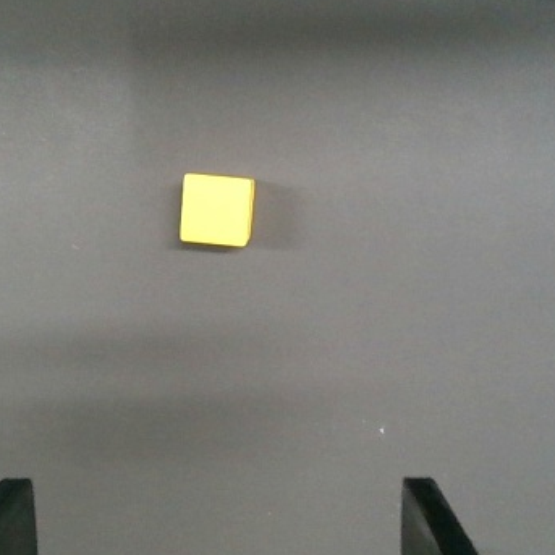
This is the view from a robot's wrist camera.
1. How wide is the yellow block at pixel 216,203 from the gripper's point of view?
Around 53 mm across.
